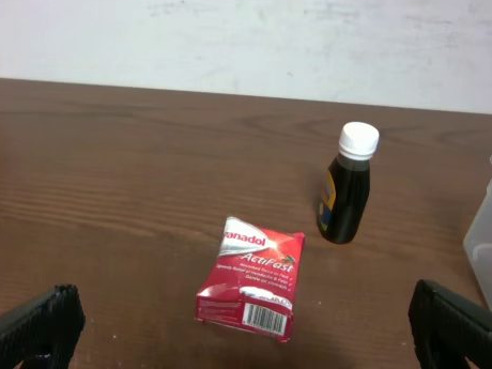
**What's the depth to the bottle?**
The camera is 287 mm from the bottle.

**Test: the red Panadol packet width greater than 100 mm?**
no

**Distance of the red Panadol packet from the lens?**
Depth: 241 mm.

